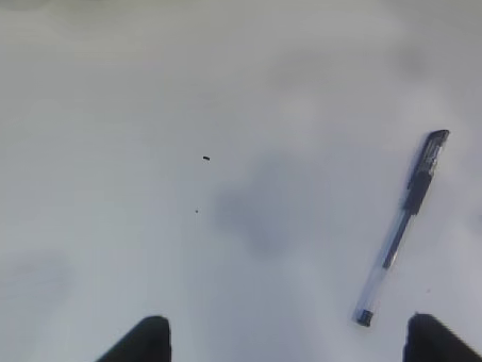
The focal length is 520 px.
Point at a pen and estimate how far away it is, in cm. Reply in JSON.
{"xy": [424, 170], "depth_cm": 35.8}
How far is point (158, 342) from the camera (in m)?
0.106
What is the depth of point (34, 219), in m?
0.310
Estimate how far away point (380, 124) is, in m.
0.369
